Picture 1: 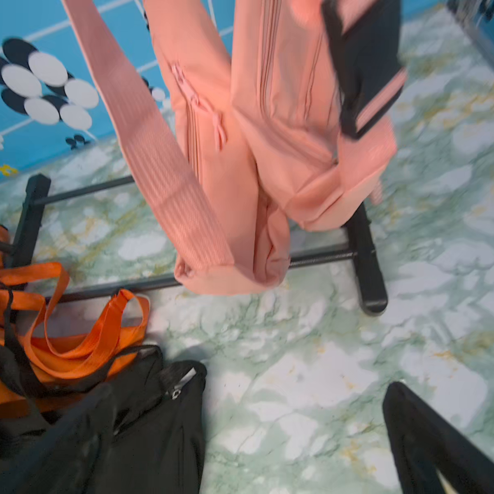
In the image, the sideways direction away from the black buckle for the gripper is left.
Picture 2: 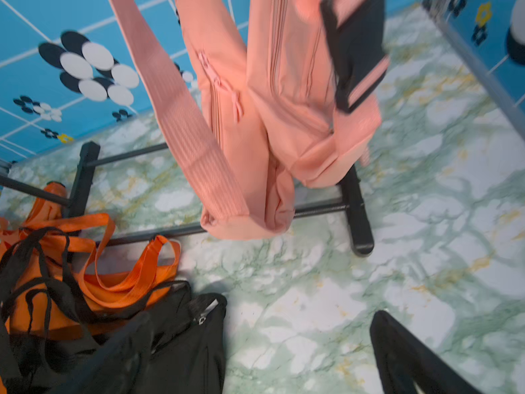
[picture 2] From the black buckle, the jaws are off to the left as seen in the photo.
